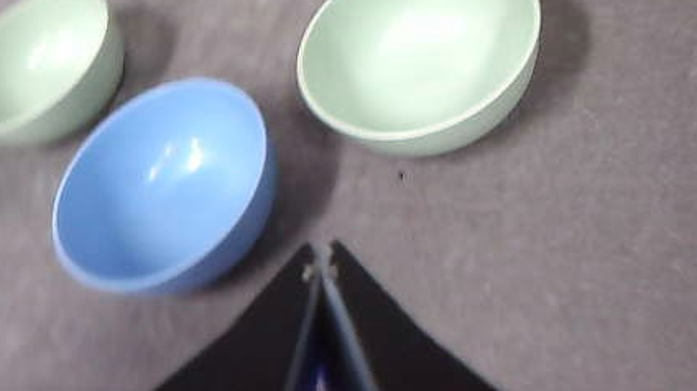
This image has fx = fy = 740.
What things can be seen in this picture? There are two pale green bowls, a blue bowl and the dark tips of a gripper over a grey surface.
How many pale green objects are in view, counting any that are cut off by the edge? There are two pale green objects.
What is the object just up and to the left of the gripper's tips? It is a blue bowl.
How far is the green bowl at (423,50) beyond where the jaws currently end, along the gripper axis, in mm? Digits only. 326
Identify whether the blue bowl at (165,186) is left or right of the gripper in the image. left
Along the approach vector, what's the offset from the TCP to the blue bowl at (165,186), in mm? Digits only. 310
